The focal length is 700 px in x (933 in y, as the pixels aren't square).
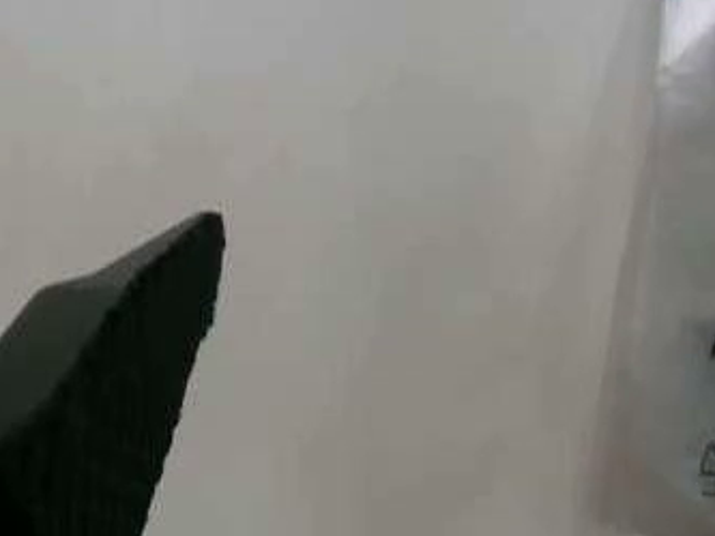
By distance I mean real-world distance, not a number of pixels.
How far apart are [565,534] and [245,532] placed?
257 mm

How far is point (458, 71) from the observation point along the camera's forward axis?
46.2 cm

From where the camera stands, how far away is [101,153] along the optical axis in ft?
1.656

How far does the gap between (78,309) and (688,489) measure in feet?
1.517

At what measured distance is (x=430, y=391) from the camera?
529 millimetres

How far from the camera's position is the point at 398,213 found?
49.3 cm

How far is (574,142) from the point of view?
466 millimetres

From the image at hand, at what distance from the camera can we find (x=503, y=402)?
1.722 ft

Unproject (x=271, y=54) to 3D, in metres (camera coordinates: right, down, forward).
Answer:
(-0.055, -0.107, 0.472)

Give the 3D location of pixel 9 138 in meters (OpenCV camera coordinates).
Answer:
(-0.237, -0.068, 0.509)

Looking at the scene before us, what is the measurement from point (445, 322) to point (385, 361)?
2.00 inches

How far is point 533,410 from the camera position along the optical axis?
52.4 centimetres

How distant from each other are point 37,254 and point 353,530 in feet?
0.930

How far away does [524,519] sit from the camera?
1.807 feet

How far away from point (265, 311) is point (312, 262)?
4.7cm

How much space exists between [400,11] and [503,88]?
0.079 metres

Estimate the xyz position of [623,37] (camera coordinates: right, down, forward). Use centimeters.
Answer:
(17.8, -11.5, 44.3)

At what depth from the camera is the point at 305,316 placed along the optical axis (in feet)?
1.714
